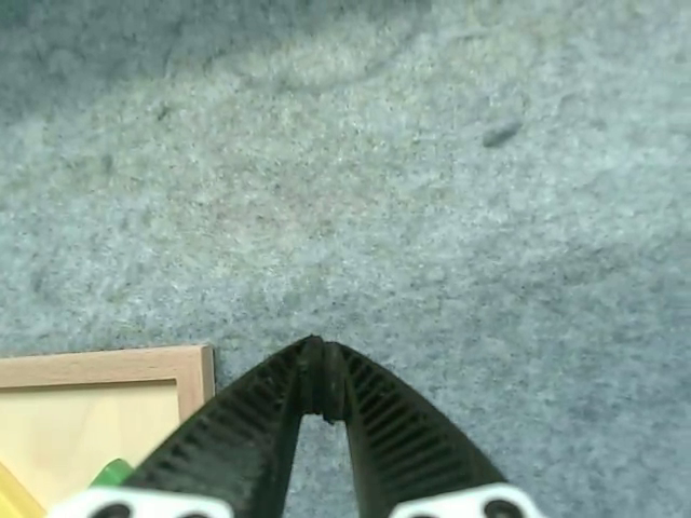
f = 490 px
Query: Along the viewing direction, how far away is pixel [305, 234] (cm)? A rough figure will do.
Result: I'd say 17 cm.
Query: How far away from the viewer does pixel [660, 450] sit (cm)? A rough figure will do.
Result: Approximately 15 cm.
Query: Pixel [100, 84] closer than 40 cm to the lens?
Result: yes
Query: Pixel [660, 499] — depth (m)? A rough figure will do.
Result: Pixel [660, 499] sits about 0.15 m away.
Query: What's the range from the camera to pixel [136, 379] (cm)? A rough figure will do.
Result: Maybe 17 cm.
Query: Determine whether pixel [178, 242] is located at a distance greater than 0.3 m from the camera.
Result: no
